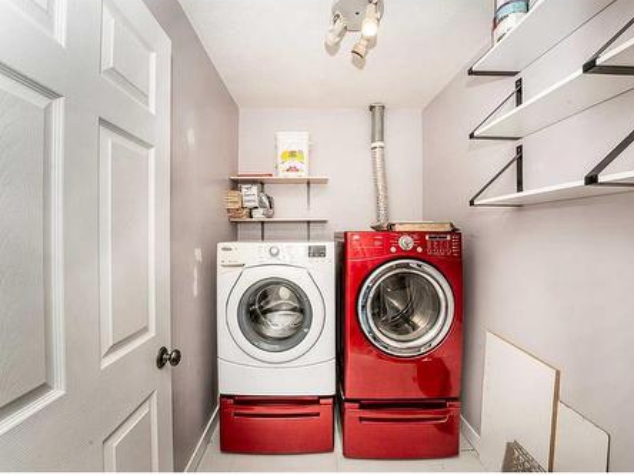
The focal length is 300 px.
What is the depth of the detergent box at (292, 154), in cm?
239.6
